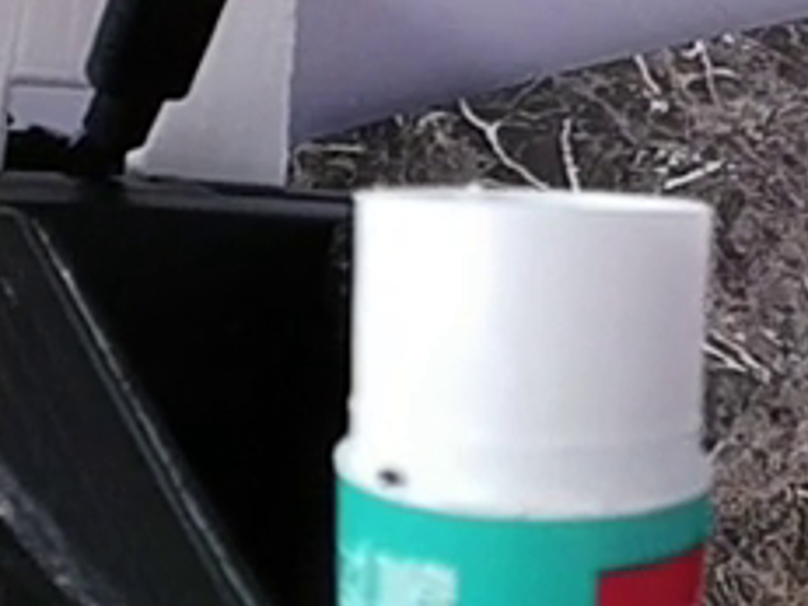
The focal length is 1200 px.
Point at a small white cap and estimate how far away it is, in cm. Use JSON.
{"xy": [529, 324], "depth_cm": 5.8}
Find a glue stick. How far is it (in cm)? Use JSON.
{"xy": [522, 457], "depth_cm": 5.9}
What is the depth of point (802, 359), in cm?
56.5
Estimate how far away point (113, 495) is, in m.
0.07
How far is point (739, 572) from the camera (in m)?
0.50
